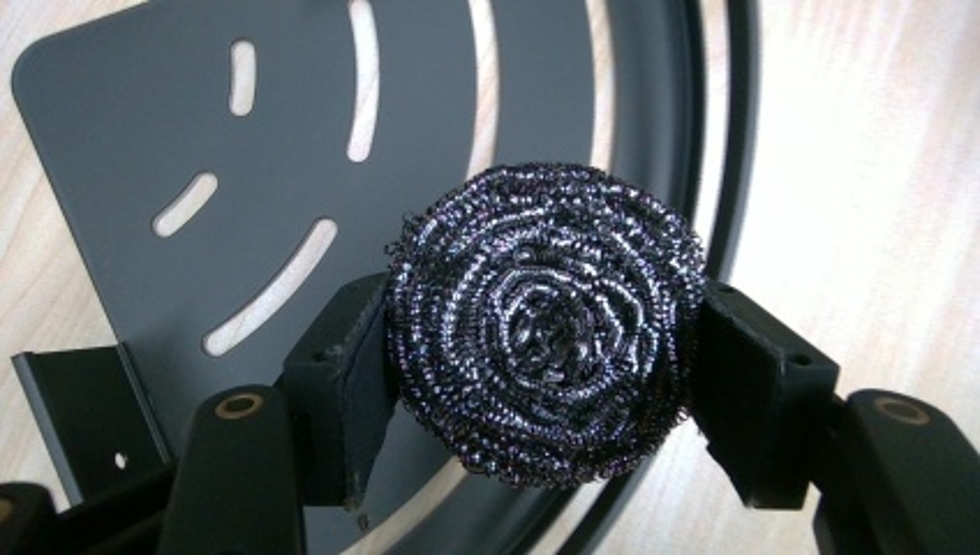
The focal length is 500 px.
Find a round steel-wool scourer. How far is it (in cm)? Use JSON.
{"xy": [546, 287], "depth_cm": 8.2}
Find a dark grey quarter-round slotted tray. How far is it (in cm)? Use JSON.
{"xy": [121, 82], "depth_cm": 16.2}
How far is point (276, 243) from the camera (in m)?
0.162
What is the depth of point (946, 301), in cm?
17.8
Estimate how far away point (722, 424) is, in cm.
8.3
